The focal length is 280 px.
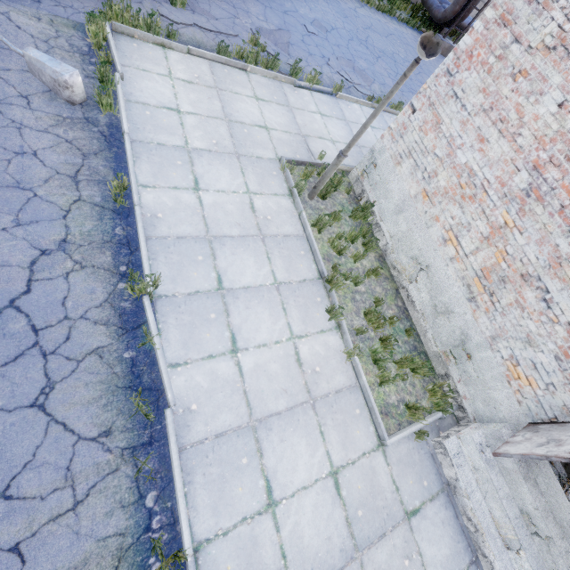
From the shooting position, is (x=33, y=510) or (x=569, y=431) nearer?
(x=33, y=510)

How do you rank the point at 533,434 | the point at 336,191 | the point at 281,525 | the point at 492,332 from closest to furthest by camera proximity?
the point at 281,525 < the point at 533,434 < the point at 492,332 < the point at 336,191

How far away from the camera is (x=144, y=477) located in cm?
321

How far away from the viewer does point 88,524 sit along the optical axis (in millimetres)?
2881

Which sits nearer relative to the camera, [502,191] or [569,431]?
[569,431]

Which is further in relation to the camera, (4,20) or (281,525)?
(4,20)

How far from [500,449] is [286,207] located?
5.32 meters

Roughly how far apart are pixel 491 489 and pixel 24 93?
975cm

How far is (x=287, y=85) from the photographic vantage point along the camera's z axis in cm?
799

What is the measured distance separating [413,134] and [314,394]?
536 centimetres

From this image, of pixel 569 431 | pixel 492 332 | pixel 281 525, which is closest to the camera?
pixel 281 525

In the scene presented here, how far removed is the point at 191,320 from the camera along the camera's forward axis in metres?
4.16

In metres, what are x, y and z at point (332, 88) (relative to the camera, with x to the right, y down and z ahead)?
(1.50, -6.19, 8.98)

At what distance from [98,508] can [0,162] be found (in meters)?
4.60

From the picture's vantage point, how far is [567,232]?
155 inches

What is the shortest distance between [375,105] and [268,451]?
1066 centimetres

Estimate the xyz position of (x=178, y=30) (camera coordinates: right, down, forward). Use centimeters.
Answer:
(-258, -615, 690)

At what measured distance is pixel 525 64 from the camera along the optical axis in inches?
163

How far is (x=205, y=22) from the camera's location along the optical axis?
294 inches

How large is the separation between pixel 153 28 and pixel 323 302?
6881 millimetres

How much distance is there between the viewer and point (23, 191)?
3918 mm

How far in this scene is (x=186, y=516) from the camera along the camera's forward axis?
10.2ft

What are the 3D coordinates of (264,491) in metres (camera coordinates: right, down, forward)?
(-0.27, 2.65, 3.66)
